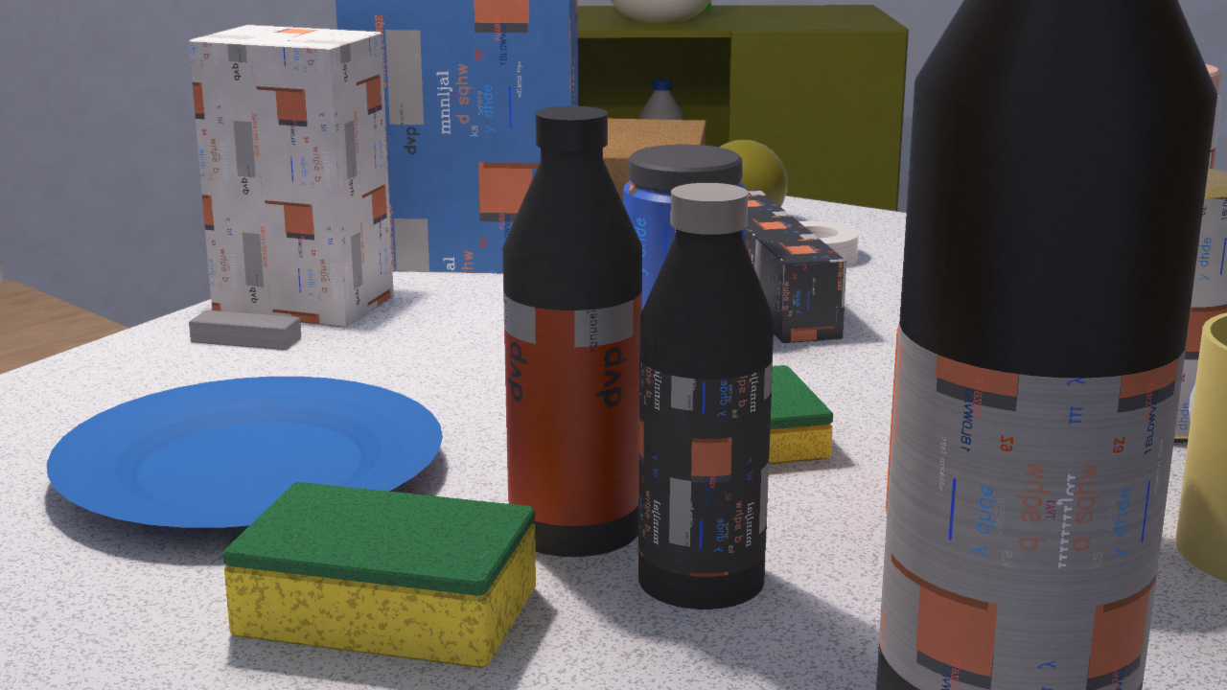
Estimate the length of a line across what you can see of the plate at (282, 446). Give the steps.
Real size ≈ 18.6 cm
Opposite edges: (47, 474), (440, 428)
Apparent size = √((440 - 47)² + (474 - 428)²) = 396 px
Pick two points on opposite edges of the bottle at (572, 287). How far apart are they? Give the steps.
Real size ≈ 19.4 cm
Opposite edges: (572, 106), (572, 556)
Apparent size = 556 - 106 = 450 px
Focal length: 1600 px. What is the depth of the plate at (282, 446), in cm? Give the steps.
Distance from the camera = focal length × real size / apparent size = 1600 × 18.6 / 396 = 75.2 cm
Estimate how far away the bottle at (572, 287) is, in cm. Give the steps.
Distance from the camera = focal length × real size / apparent size = 1600 × 19.4 / 450 = 69.0 cm
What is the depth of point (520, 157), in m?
1.071
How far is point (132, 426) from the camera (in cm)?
80.8
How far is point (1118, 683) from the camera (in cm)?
50.8
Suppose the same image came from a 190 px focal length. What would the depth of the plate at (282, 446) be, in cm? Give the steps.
Distance from the camera = focal length × real size / apparent size = 190 × 18.6 / 396 = 8.9 cm
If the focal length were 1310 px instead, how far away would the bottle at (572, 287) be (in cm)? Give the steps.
Distance from the camera = focal length × real size / apparent size = 1310 × 19.4 / 450 = 56.5 cm
